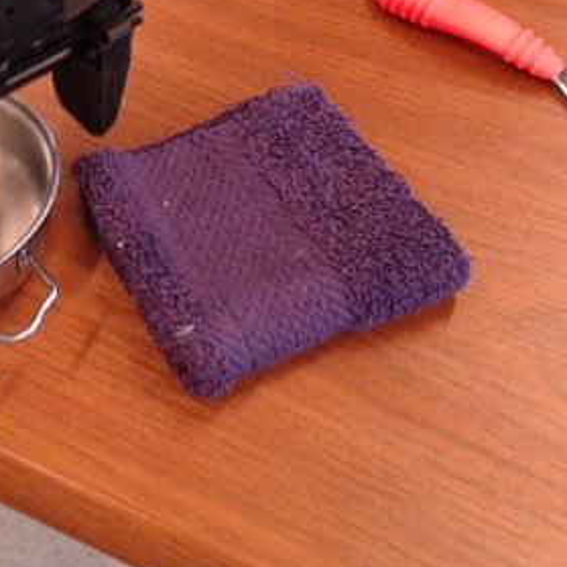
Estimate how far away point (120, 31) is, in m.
0.422
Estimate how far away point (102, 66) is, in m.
0.426
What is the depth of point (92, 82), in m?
0.438
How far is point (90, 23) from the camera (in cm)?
42.6
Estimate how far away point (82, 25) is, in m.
0.425
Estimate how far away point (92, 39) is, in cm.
42.2
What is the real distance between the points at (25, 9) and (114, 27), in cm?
4.5
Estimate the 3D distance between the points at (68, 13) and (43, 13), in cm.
1.3
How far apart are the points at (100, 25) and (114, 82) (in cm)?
2.5
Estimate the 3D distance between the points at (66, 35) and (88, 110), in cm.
4.0
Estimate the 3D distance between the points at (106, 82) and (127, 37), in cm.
1.9
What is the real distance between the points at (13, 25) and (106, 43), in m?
0.044
